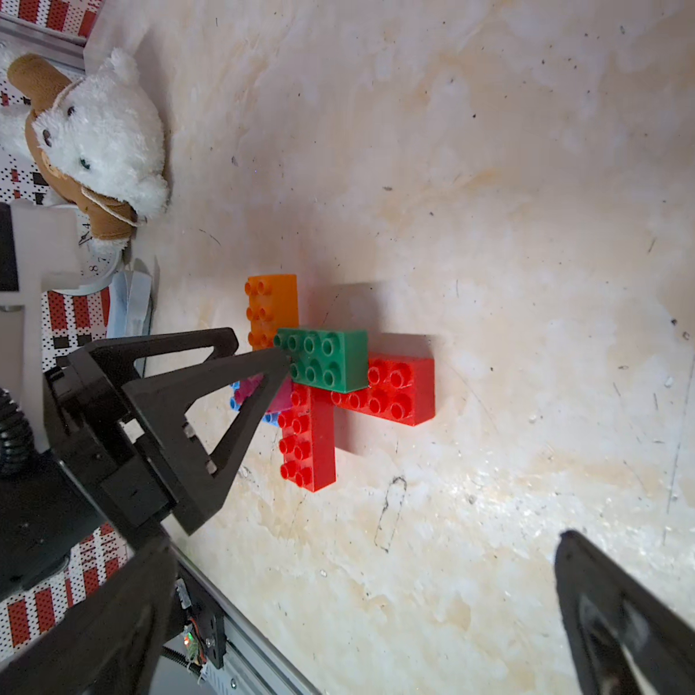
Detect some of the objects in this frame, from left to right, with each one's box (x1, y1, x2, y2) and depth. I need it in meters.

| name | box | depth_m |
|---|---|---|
| orange toy block | [245, 275, 299, 350] | 0.252 |
| green toy block | [273, 328, 368, 394] | 0.213 |
| red toy block | [278, 385, 336, 492] | 0.242 |
| red toy block | [330, 353, 435, 426] | 0.206 |

